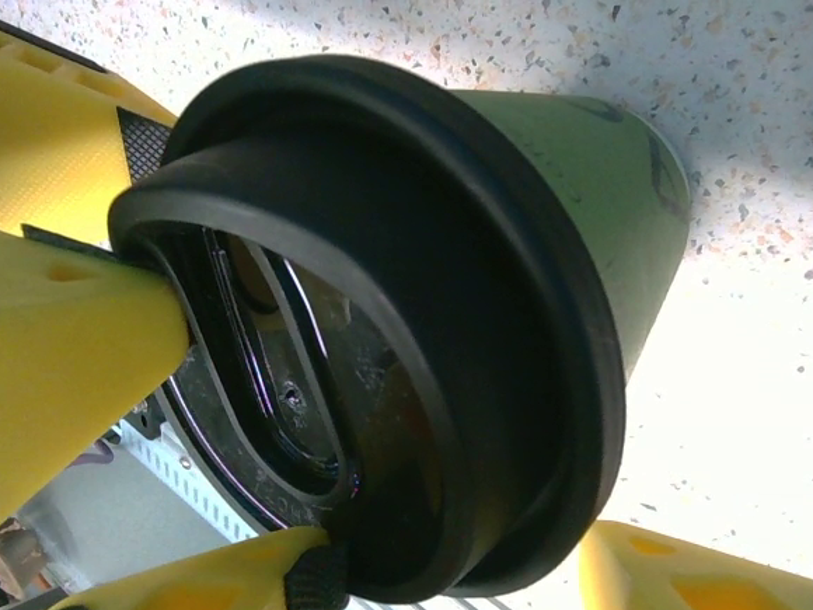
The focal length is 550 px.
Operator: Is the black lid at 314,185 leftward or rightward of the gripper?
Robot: left
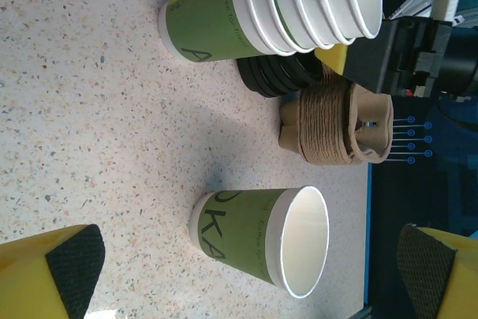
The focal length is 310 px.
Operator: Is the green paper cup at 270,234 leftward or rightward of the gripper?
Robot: right
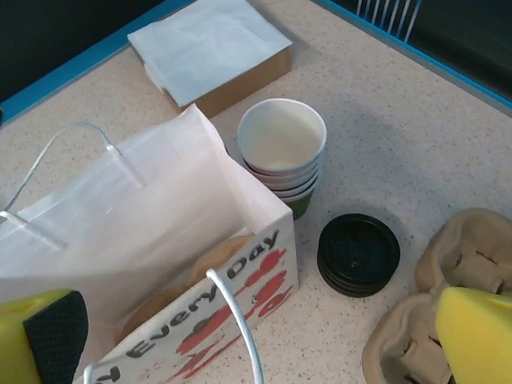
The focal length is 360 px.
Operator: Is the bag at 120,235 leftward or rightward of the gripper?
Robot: left
